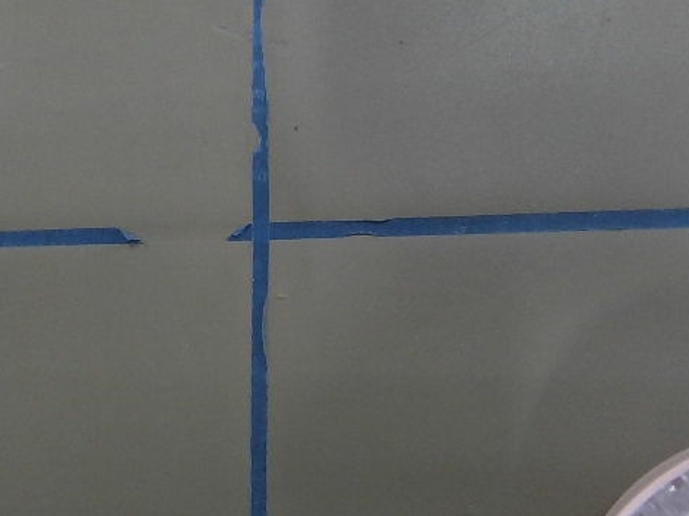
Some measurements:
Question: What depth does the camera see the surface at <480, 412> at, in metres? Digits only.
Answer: 0.35

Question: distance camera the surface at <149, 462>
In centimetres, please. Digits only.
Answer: 39

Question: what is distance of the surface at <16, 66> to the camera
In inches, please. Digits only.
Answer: 17

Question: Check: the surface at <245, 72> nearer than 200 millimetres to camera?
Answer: No

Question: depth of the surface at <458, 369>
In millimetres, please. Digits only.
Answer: 357

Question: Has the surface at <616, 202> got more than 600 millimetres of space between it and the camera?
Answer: No

